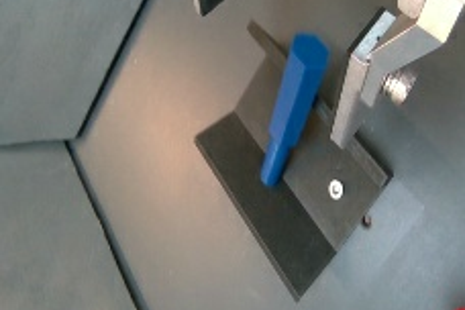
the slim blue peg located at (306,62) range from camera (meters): 0.167
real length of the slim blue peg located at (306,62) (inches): 3.9
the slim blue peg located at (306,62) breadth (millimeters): 19
